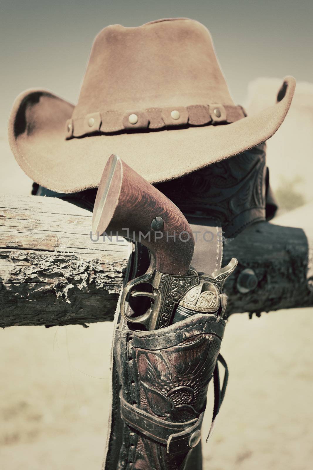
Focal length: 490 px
Let me know the depth of the tan suede hat at (140,110). A rough figure will do.
Answer:
553 mm
is the hat brim nearer to camera compared to the revolver
Answer yes or no.
Answer:
no
Checking: how far is the hat crown from my camera right now? A rough figure will do.
Answer:
575 mm
